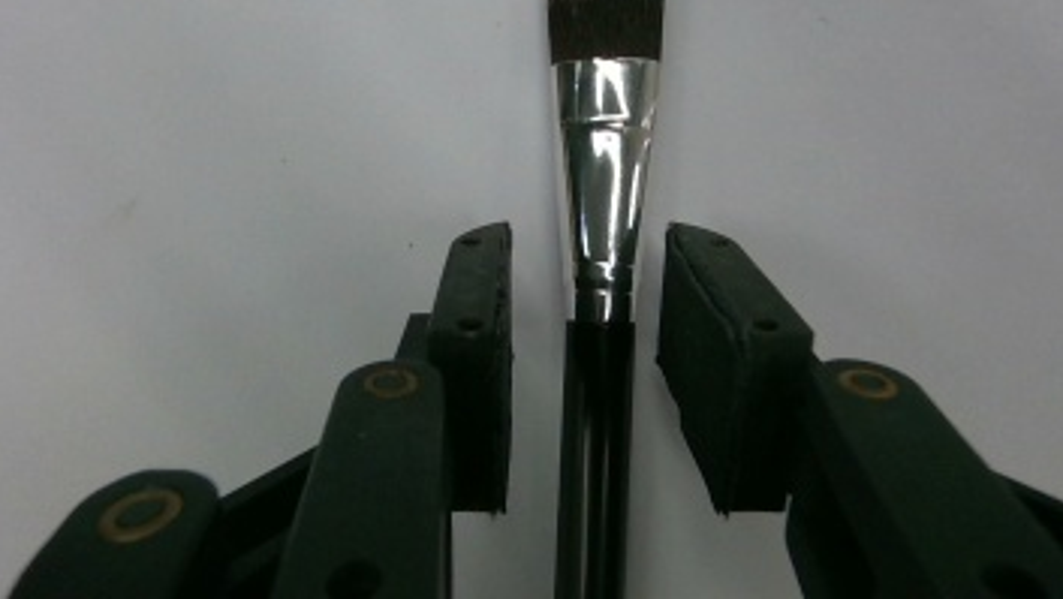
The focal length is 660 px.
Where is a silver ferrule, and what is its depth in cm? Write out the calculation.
Position in the image: (606, 88)
Edges: (605, 61), (605, 320)
Size in pixels = 320 - 61 = 259 px
Actual size ≈ 3.7 cm
Depth = focal length · actual size / size in pixels = 660 · 3.7 / 259 = 9.4 cm
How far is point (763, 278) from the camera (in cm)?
8.0
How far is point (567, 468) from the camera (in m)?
0.092
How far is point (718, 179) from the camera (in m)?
0.119
